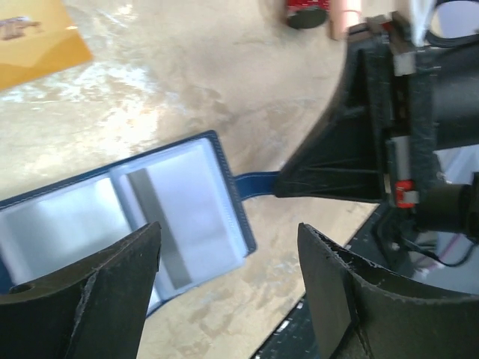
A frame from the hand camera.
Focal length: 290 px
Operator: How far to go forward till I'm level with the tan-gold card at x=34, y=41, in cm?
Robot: 9.0 centimetres from the fingertips.
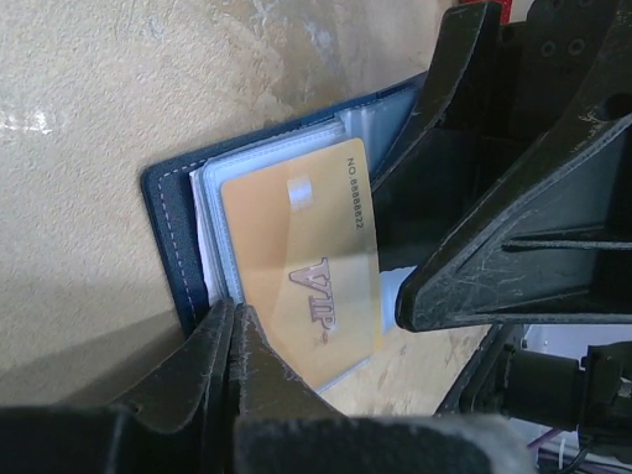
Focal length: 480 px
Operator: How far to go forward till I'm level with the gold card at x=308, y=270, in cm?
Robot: 1.6 centimetres from the fingertips.
